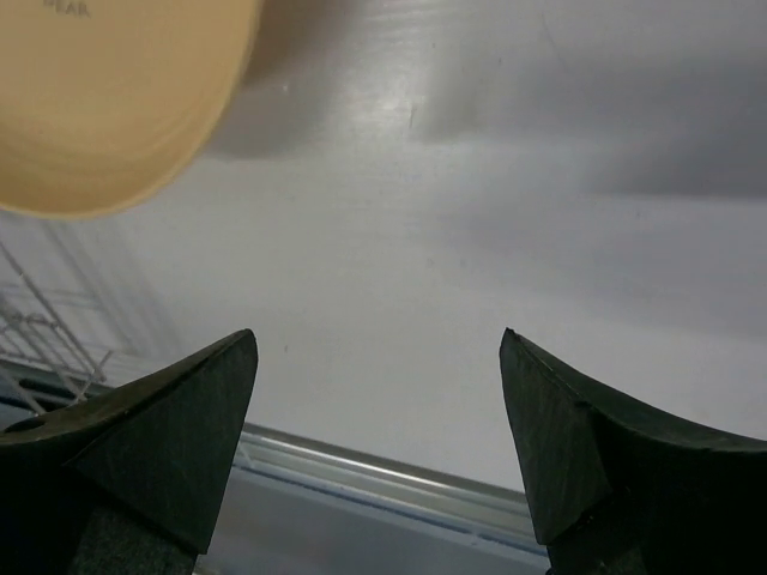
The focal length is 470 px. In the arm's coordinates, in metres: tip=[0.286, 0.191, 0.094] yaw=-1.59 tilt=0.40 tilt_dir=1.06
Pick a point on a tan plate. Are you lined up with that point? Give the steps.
Tan plate: pixel (78, 104)
Going straight down, the gripper lands at: (447, 214)
Error right in the image: about -0.151 m
Error up in the image: about 0.045 m
Image right, in the arm's axes = (cos(yaw), sin(yaw)) = (cos(-1.59), sin(-1.59)) = (-0.019, -1.000)
Image up, in the arm's axes = (-sin(yaw), cos(yaw)) = (1.000, -0.019)
Move = error right * image right + error up * image up = -0.151 * (-0.019, -1.000) + 0.045 * (1.000, -0.019) = (0.048, 0.150) m
Target = tip + move = (0.286, 0.191) + (0.048, 0.150) = (0.334, 0.341) m
Length of the move = sqrt(0.048^2 + 0.150^2) = 0.157 m
Lined up (within 0.02 m)? 0.157 >= 0.02, so no
